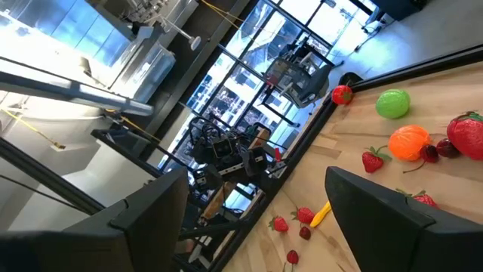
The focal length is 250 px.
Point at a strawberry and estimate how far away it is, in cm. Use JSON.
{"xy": [465, 127], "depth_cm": 26.3}
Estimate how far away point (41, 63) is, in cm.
256.6
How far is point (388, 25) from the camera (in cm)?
378.4
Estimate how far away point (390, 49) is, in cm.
313.5
